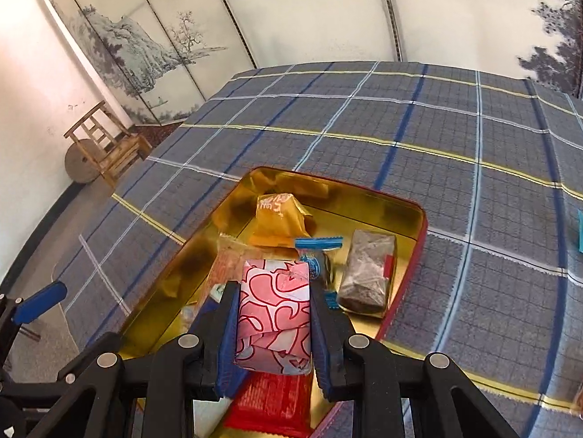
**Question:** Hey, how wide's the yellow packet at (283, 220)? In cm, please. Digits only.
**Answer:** 6

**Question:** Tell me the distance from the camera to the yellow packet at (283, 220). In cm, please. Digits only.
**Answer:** 24

